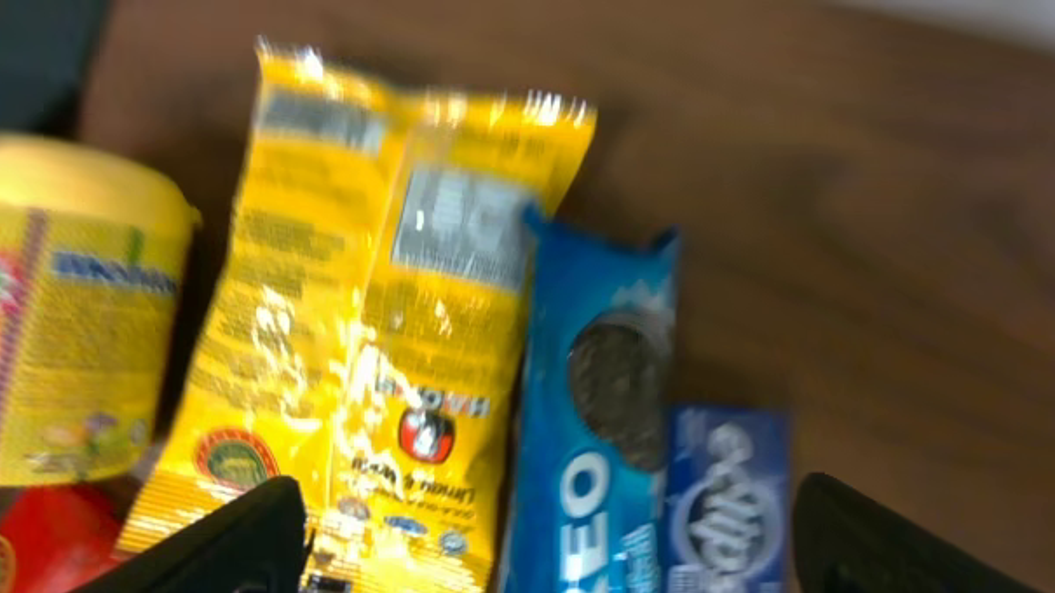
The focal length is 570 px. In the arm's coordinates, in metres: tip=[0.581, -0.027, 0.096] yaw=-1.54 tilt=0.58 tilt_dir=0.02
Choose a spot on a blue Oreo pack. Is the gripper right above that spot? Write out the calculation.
Blue Oreo pack: at (588, 456)
Going straight down, the gripper lands at: (539, 470)
Offset right in the picture ~ 0.013 m
Offset up in the picture ~ 0.005 m
Picture right, in the arm's axes = (cos(yaw), sin(yaw)) = (cos(-1.54), sin(-1.54)) = (0.031, -1.000)
Picture up, in the arm's axes = (-sin(yaw), cos(yaw)) = (1.000, 0.031)
Move = offset right * picture right + offset up * picture up = 0.013 * (0.031, -1.000) + 0.005 * (1.000, 0.031) = (0.005, -0.013) m
Goal = tip + move = (0.581, -0.027) + (0.005, -0.013) = (0.586, -0.040) m
Distance to move = sqrt(0.005**2 + (-0.013)**2) = 0.014 m
Lined up (within 0.02 m)? 0.014 < 0.02, so yes
